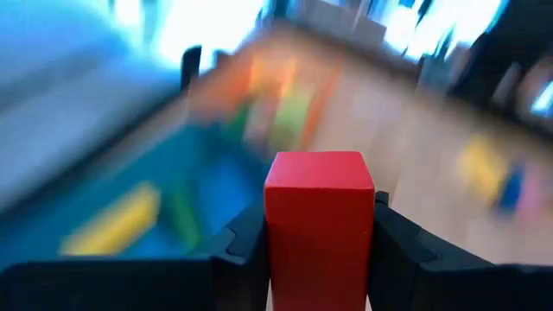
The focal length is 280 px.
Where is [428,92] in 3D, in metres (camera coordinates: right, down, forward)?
(0.253, -0.111, 0.472)

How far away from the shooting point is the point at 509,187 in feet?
1.155

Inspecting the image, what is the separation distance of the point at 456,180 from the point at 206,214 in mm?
317

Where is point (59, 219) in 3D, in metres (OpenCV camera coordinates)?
(-0.153, 0.043, 0.192)

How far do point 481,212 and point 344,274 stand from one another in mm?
341

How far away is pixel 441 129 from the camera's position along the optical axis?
41.9 cm

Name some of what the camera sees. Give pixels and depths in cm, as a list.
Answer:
- red block [319, 217]: 7.6 cm

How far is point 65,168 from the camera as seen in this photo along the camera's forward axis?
10.00 inches

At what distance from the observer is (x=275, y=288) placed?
0.085m

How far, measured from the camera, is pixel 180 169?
0.272m

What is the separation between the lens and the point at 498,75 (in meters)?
0.445

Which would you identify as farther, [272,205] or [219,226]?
[219,226]

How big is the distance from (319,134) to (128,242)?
24.4cm

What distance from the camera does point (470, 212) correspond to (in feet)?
1.087

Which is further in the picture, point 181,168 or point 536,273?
point 181,168

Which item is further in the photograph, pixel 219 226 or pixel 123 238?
pixel 219 226

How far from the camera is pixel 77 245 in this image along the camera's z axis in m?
0.200

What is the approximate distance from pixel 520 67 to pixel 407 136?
0.719 feet
